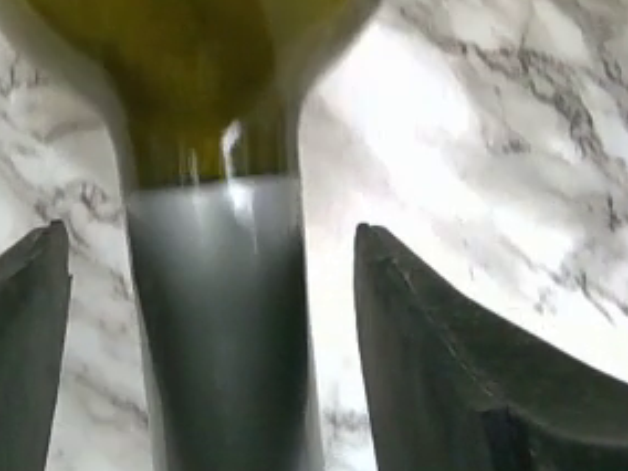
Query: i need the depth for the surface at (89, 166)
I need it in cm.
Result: Roughly 21.4 cm.
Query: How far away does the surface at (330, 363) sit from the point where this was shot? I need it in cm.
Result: The camera is 23.1 cm from the surface at (330, 363).
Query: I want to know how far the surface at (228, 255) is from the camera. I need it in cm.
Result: Close to 12.7 cm.
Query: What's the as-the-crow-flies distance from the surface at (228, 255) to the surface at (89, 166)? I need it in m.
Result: Just about 0.099 m.
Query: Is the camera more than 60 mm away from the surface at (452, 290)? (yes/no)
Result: Yes
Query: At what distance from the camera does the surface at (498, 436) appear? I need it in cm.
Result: Close to 7.4 cm.
